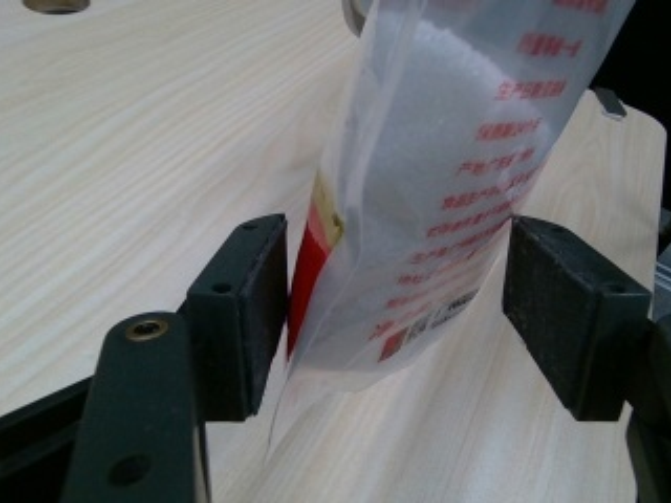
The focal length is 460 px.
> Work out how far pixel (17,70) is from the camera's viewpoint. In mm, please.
~330 millimetres
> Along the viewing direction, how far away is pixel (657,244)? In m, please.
~0.321 metres
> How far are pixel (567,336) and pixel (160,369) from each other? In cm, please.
~7.0 centimetres
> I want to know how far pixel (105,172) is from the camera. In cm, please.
~27.9 centimetres
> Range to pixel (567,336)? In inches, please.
~3.2 inches
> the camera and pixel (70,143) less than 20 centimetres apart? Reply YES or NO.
NO
